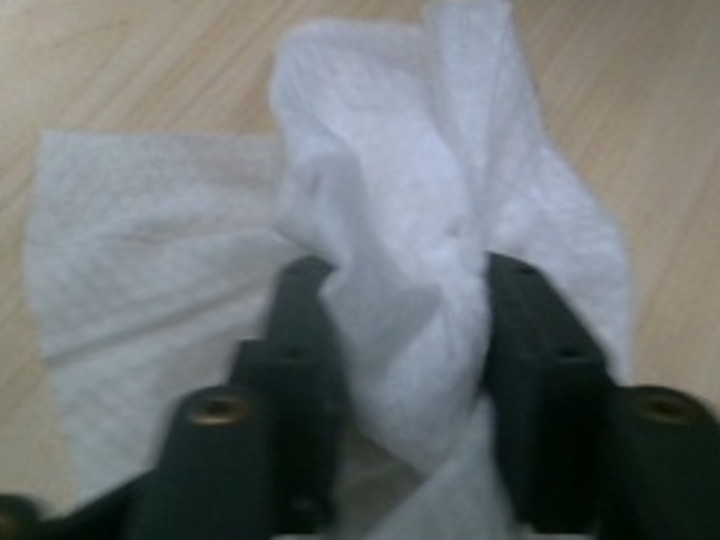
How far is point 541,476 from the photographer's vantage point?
73mm

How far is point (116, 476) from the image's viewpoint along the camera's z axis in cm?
8.7

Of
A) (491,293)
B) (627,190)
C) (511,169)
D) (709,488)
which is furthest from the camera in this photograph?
(627,190)

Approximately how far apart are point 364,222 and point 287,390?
0.03 metres

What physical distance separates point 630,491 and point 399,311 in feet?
0.13

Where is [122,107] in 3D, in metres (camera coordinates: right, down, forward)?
(-0.051, -0.035, 0.137)

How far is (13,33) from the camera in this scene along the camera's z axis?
0.478 ft

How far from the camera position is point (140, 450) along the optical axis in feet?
0.29

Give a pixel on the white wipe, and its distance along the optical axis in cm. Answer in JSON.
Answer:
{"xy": [414, 210], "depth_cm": 9.9}

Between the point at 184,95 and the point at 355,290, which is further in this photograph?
the point at 184,95

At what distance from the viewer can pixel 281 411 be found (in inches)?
2.88

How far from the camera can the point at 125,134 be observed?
0.13m

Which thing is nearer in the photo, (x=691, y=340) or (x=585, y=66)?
(x=691, y=340)

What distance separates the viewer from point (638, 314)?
0.11 metres

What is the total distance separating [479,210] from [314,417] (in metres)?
0.05

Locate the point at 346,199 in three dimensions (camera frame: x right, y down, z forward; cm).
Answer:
(-0.2, -1.1, 9.9)

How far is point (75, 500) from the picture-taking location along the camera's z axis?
9.0 centimetres

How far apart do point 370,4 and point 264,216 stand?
77mm
